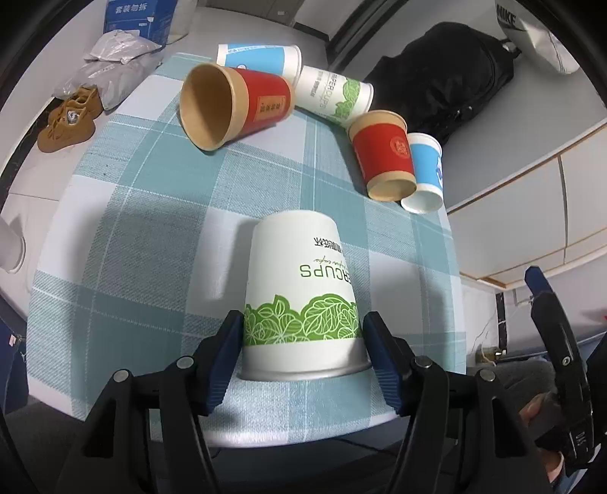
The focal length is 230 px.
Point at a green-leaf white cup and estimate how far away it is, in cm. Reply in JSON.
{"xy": [302, 326], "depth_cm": 8.7}
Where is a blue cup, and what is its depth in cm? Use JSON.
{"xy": [426, 151], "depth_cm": 22.4}
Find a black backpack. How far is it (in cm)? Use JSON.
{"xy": [428, 89], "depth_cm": 31.4}
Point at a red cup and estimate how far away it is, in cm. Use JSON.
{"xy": [378, 134], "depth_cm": 20.0}
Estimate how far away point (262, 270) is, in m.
0.104
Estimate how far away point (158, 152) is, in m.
0.142
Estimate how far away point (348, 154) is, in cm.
24.5
